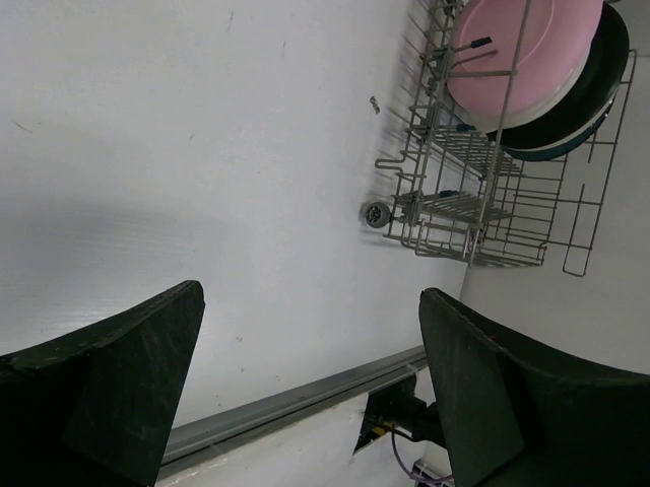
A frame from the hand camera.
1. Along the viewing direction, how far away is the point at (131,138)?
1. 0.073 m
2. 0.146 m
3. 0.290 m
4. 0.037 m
3
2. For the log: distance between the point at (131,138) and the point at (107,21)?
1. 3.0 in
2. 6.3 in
1
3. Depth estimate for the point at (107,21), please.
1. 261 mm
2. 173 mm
1
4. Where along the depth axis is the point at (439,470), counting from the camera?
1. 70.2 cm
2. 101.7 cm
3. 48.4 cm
2
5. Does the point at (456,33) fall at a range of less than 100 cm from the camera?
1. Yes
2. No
1
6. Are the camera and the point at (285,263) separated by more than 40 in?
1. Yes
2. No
2
